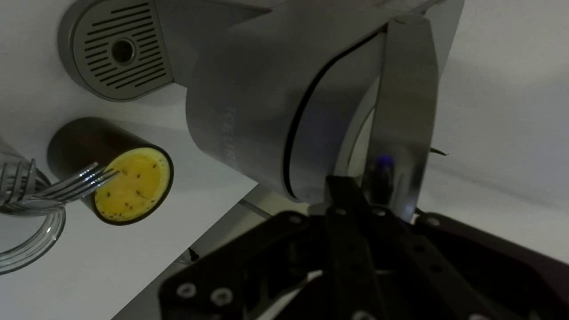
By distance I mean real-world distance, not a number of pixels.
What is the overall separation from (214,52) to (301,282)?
6.57 inches

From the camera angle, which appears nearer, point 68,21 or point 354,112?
point 354,112

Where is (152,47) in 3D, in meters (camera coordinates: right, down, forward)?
(-0.156, -0.134, 0.385)

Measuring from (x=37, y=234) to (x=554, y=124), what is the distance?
2.798 feet

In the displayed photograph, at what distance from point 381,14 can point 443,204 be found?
859mm

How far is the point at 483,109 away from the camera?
727 millimetres

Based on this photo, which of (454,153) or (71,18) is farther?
(454,153)

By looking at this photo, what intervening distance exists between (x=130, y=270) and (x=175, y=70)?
0.341m

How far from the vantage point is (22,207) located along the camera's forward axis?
0.727 feet

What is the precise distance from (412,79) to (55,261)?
47.9 centimetres

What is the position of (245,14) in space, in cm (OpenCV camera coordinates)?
(-3.5, -12.9, 28.8)

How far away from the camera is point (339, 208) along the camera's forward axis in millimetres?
130

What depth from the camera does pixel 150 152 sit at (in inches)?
13.55

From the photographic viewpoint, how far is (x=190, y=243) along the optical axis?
639 mm

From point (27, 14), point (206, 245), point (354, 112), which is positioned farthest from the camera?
point (206, 245)

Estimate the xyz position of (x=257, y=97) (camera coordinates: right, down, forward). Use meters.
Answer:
(-0.016, -0.039, 0.197)

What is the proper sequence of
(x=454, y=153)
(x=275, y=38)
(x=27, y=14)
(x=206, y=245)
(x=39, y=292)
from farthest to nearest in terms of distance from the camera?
(x=206, y=245)
(x=454, y=153)
(x=39, y=292)
(x=27, y=14)
(x=275, y=38)

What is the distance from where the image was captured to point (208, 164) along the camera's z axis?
594 millimetres

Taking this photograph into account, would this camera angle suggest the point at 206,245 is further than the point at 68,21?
Yes

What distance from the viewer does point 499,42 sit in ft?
2.082

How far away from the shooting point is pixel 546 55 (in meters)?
0.601

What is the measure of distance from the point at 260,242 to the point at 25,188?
191mm

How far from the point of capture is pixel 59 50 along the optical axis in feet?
1.090
